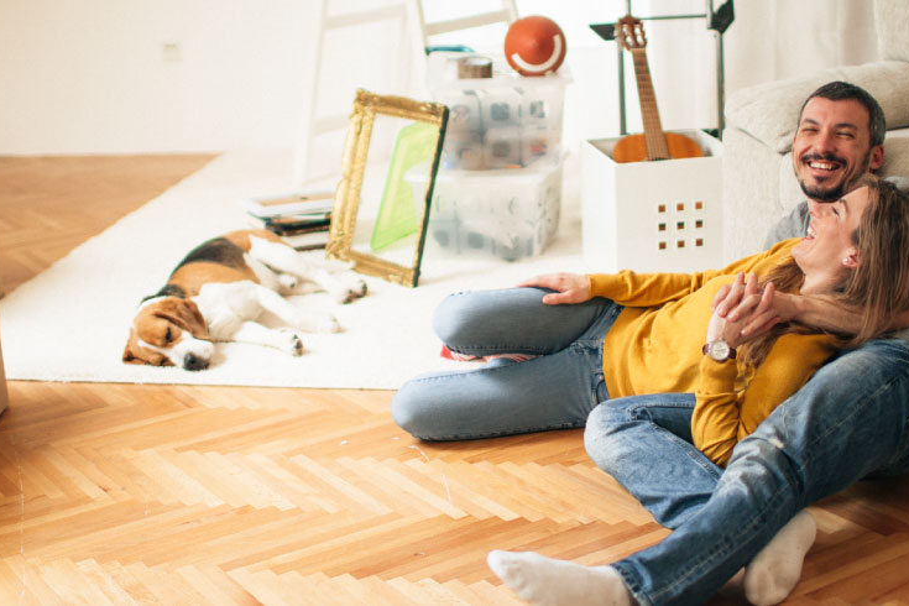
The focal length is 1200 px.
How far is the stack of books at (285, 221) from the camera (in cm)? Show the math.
Opposite edges: (246, 214), (333, 207)
True span ≈ 27.7 cm
Span in the image = √((333 - 246)² + (214 - 207)²) = 87 px
Depth = focal length · true span / span in the image = 1200 · 27.7 / 87 = 382.1 cm
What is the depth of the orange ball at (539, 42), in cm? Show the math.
Opposite edges: (503, 47), (567, 47)
True span ≈ 18.8 cm
Span in the image = 567 - 503 = 64 px
Depth = focal length · true span / span in the image = 1200 · 18.8 / 64 = 352.5 cm
